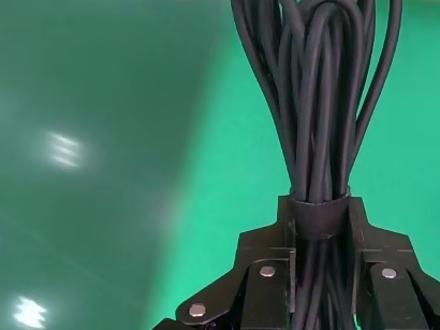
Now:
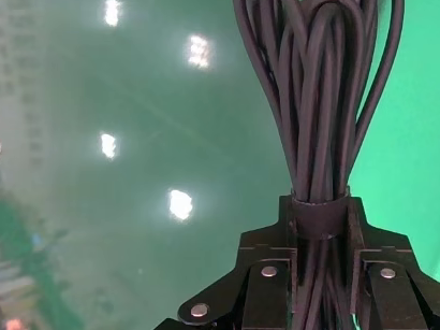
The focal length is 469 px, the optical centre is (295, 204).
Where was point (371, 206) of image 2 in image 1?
hidden
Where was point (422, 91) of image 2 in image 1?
[229, 218]
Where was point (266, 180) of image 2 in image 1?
[86, 301]
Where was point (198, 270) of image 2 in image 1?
out of view
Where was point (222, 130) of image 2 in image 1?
[42, 248]
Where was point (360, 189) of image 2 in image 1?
hidden
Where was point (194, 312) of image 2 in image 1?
on the gripper
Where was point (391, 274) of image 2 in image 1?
on the gripper
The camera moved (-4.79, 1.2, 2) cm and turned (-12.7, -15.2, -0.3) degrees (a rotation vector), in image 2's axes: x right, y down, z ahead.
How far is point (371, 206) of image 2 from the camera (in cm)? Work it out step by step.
Match in image 1: hidden, so can't triangulate
Depth ≈ 41.3 cm
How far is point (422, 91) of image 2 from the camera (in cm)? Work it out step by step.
Match in image 1: (229, 218)
Lens distortion: small
Without the rotation = (229, 218) rotated by (12.7, 15.2, 0.3) degrees = (355, 112)
Shift in x = 355 − 422 = -67 px
Pixels from centre = 355 − 295 = 60 px
Depth = (focal length × move right − pixels from centre × move ahead) ÷ shift = (469 × (-4.79) − 60 × 2) ÷ (-67) = (-2246.51 − 120) ÷ (-67) = -2366.51 ÷ (-67) = 35.3 cm
